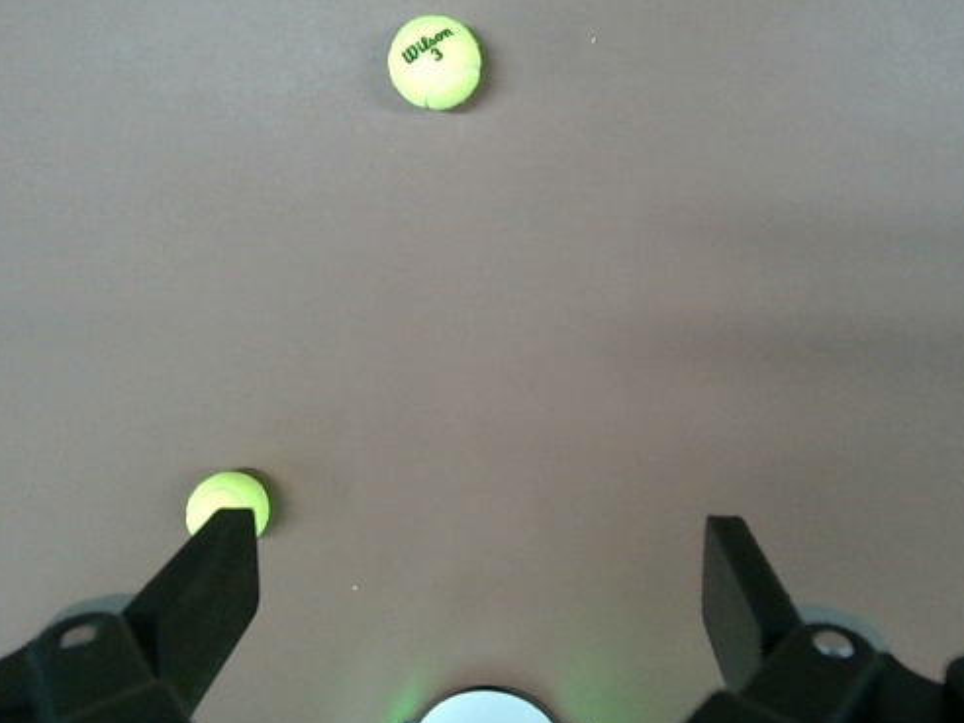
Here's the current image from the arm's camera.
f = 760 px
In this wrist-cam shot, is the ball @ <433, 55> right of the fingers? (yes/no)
no

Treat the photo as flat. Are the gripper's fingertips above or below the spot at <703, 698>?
above

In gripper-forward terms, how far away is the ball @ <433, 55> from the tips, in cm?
roughly 40.1cm

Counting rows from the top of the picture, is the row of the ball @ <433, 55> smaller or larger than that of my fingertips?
smaller

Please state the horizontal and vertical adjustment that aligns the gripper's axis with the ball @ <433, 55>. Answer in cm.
left 5.9cm, up 18.3cm

